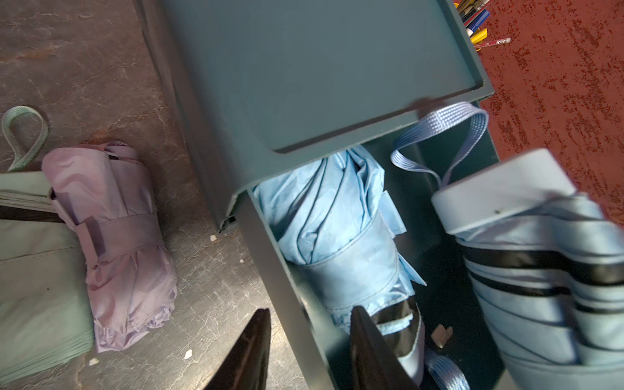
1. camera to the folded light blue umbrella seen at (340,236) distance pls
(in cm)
Approximately 10.1 centimetres.
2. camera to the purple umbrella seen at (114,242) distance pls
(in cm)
Approximately 18.4 centimetres.
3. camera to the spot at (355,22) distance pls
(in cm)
Approximately 11.4 centimetres.
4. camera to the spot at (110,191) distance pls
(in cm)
Approximately 18.6 centimetres.
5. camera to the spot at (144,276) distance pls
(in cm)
Approximately 18.8 centimetres.
